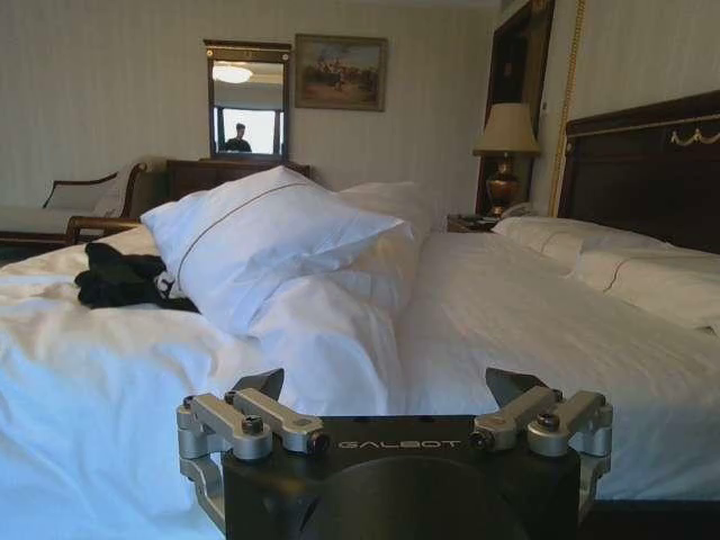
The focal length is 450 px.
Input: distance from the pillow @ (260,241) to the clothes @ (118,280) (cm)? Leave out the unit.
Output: 33
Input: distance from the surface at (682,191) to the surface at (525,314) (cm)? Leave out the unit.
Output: 106
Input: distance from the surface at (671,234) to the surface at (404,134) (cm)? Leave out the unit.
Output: 274
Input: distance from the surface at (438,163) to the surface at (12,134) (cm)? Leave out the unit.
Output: 379
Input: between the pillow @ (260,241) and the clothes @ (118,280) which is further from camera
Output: clothes
